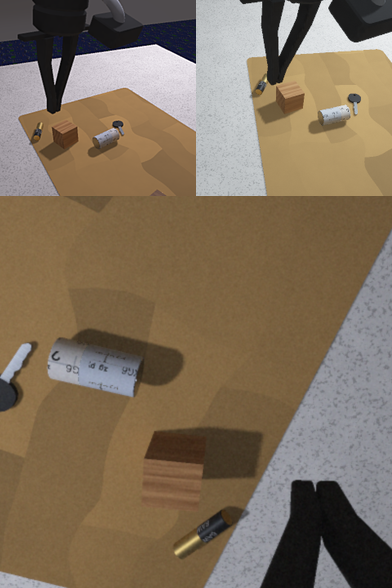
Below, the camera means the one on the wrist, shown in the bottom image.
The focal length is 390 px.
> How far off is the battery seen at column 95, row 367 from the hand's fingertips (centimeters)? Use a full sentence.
The battery seen at column 95, row 367 is located 15.0 cm from the end effector's fingertips.
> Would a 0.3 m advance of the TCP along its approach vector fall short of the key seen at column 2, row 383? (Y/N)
N
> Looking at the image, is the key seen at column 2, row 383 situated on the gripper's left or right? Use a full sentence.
To line up with the key seen at column 2, row 383, the gripper must shift left.
